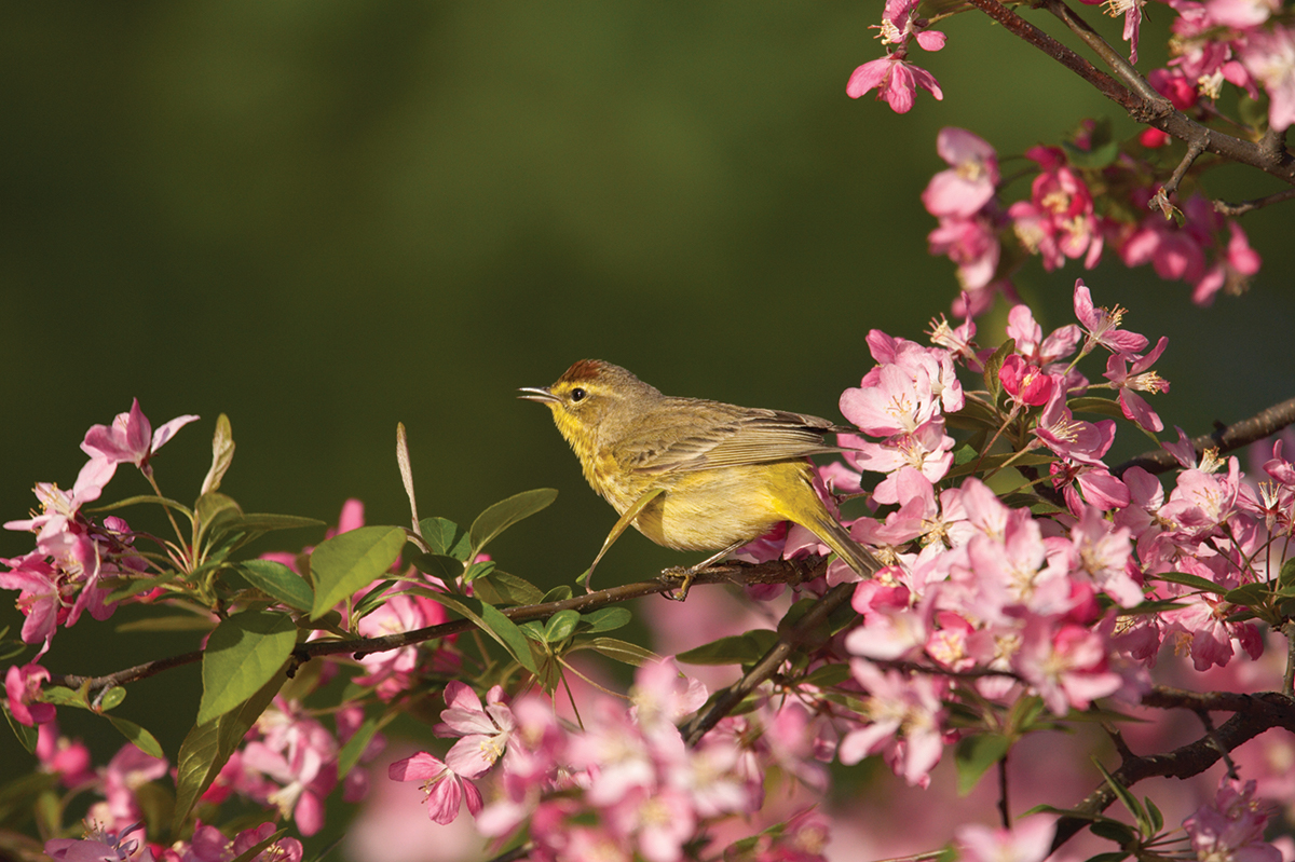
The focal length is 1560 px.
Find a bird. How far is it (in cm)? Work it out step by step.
Location: (694, 464)
Edge pixels: (518, 396), (881, 564)
Apparent size = √((881 − 518)² + (564 − 396)²) = 400 px
Real size ≈ 11.8 cm
Depth = focal length × real size ÷ apparent size = 1560 × 11.8 ÷ 400 = 46.0 cm
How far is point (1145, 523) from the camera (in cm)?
31.2
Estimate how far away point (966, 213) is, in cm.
38.7
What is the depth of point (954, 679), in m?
0.268
